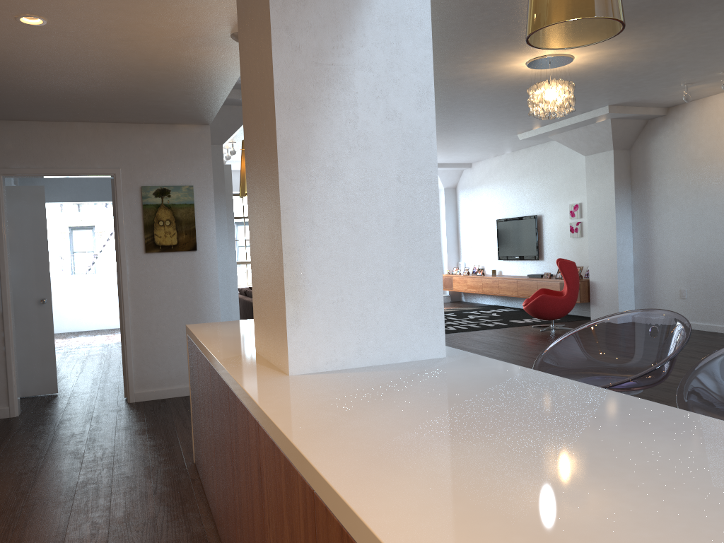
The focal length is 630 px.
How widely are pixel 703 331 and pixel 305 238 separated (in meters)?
7.56

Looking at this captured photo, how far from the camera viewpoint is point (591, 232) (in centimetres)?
963

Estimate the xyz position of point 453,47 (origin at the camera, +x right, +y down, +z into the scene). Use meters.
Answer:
(0.79, -1.95, 5.44)

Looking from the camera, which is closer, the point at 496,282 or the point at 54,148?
the point at 54,148

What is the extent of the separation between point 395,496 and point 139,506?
8.69 feet

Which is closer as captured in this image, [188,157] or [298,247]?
[298,247]

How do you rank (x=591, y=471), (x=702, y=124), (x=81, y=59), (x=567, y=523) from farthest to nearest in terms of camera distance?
(x=702, y=124) > (x=81, y=59) > (x=591, y=471) > (x=567, y=523)

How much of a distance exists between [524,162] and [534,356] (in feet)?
18.6

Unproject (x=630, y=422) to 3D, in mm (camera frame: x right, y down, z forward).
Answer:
(603, 339, 1408)

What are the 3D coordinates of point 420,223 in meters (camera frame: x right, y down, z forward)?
(0.21, -0.17, 2.30)

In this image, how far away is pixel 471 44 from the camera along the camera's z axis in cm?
541

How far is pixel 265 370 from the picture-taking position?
7.40ft

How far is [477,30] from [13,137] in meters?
3.96

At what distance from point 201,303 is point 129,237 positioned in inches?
34.3

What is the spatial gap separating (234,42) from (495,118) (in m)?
5.72

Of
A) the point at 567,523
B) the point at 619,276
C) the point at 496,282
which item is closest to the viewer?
the point at 567,523

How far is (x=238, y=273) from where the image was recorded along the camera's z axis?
13085mm

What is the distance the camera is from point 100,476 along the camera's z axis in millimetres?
3744

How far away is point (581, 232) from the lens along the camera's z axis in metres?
10.3

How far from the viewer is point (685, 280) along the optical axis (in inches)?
332

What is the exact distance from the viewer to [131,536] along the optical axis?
291 centimetres

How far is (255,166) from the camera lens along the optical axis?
246 centimetres

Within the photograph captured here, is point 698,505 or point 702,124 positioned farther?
point 702,124
